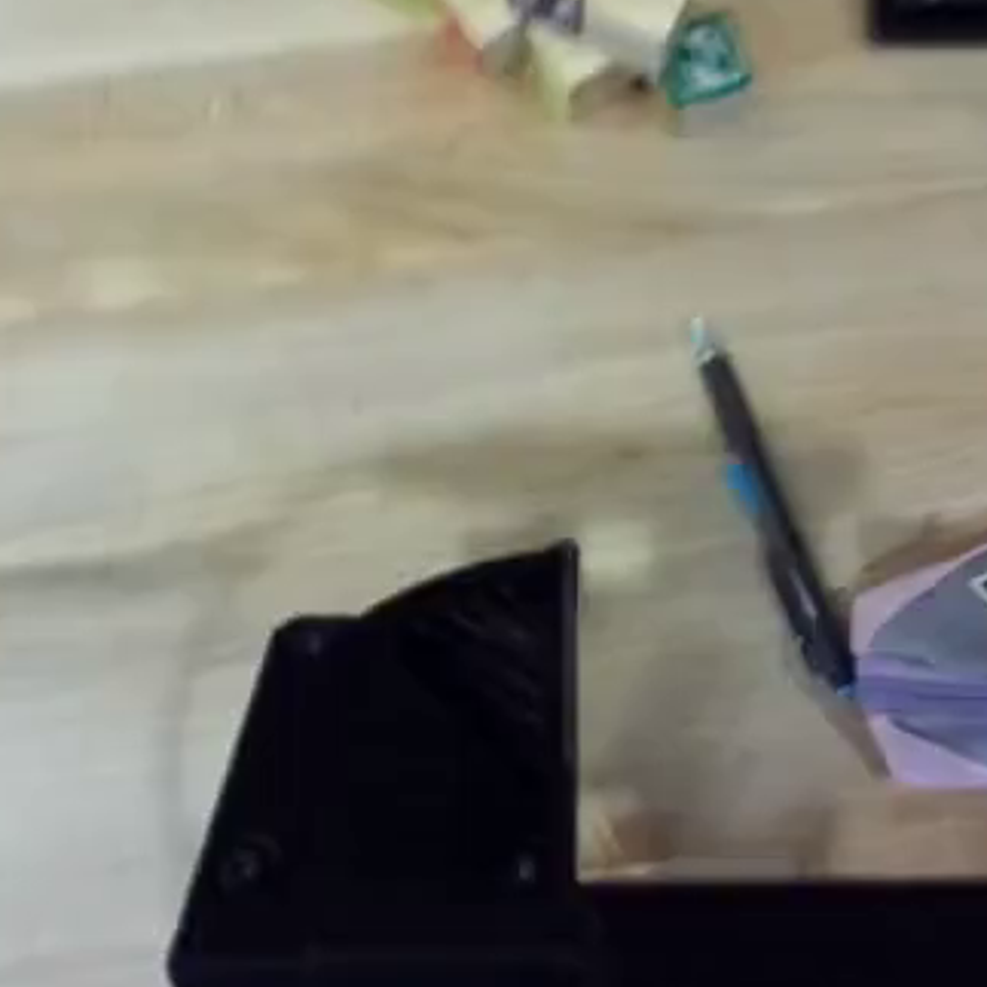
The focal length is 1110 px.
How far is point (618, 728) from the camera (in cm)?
39.8
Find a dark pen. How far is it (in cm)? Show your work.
Pixel: (762, 508)
Endpoints: (690, 331), (848, 695)
Apparent span = sqrt((848 - 690)**2 + (695 - 331)**2) = 397 px
Physical span ~ 14.4 cm
Distance from the camera = focal length * physical span / apparent span = 1110 * 14.4 / 397 = 40.3 cm
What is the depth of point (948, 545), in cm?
40.8
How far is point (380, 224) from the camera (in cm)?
41.8
